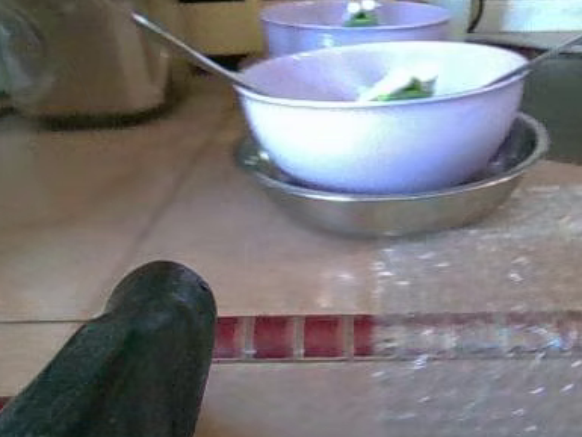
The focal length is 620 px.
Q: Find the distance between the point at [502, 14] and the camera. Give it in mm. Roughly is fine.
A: 694 mm
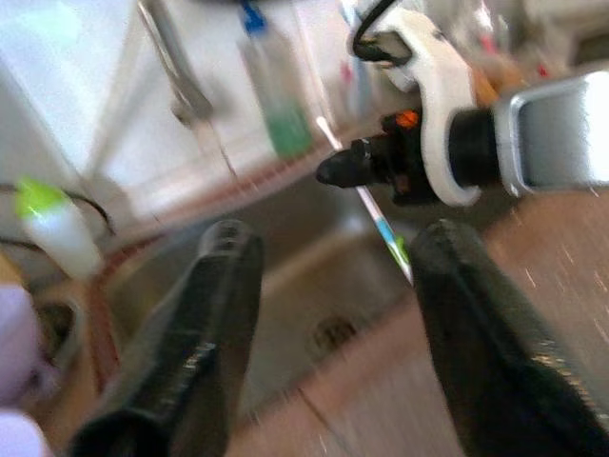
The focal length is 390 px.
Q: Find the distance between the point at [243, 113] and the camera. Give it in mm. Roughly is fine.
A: 584 mm
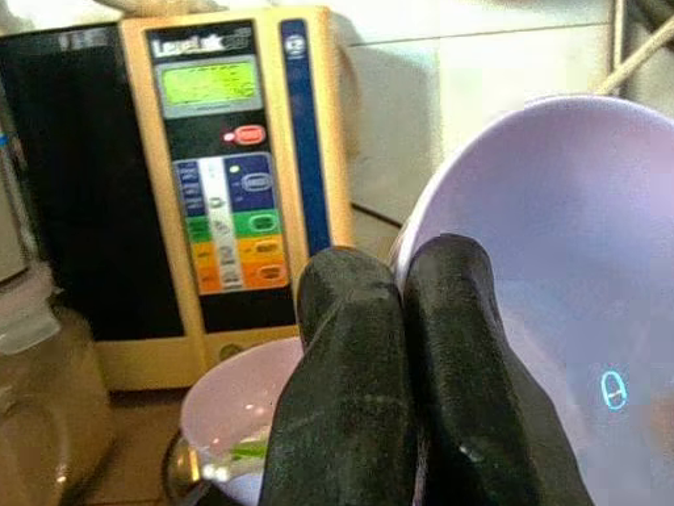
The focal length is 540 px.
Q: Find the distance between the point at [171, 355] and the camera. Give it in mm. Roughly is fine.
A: 411 mm
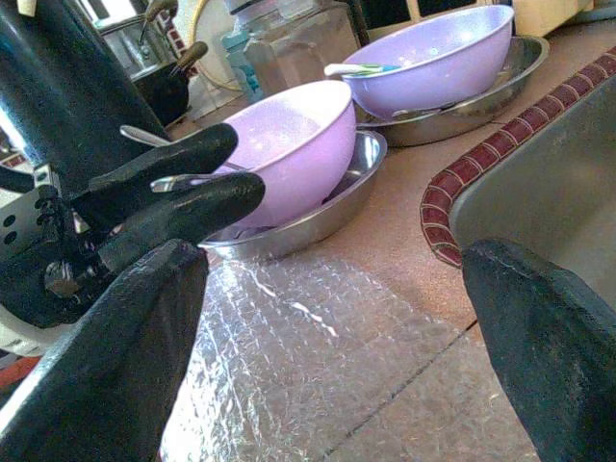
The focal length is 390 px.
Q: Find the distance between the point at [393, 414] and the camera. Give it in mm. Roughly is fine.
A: 140 mm
